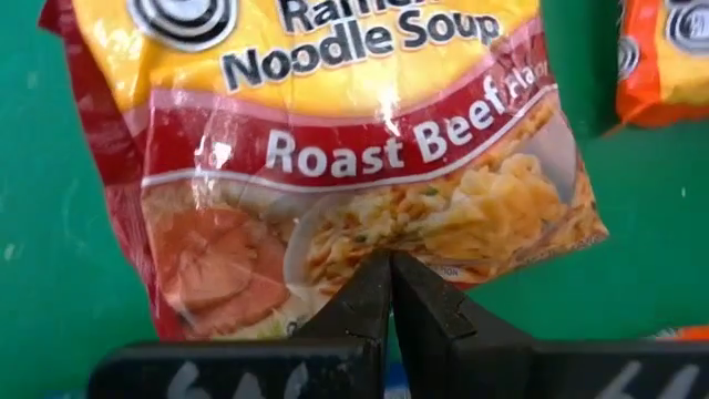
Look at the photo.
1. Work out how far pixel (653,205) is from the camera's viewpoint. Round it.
0.15 meters
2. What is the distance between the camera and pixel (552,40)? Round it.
0.14 meters
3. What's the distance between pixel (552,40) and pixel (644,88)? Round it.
0.04 meters
